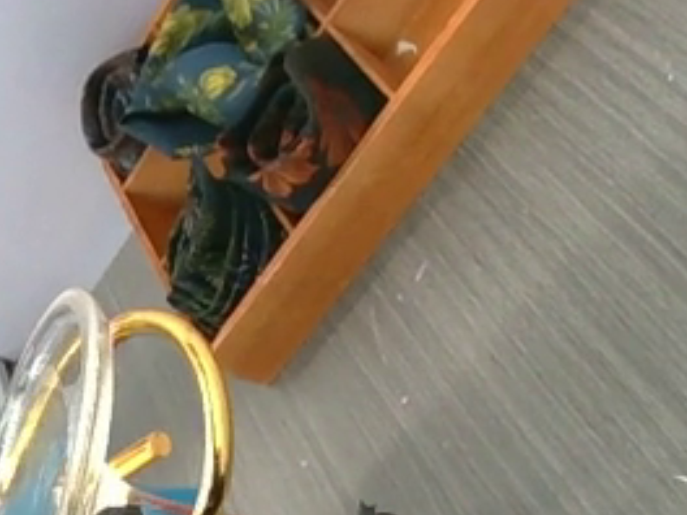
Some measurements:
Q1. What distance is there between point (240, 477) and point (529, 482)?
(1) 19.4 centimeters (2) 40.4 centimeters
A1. 1

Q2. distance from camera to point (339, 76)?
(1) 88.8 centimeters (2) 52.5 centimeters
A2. 2

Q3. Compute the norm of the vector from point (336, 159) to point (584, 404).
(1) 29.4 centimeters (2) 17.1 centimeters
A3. 2

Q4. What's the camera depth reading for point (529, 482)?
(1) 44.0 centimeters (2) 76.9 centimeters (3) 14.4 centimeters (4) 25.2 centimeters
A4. 1

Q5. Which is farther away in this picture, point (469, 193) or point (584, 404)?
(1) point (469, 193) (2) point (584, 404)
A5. 1

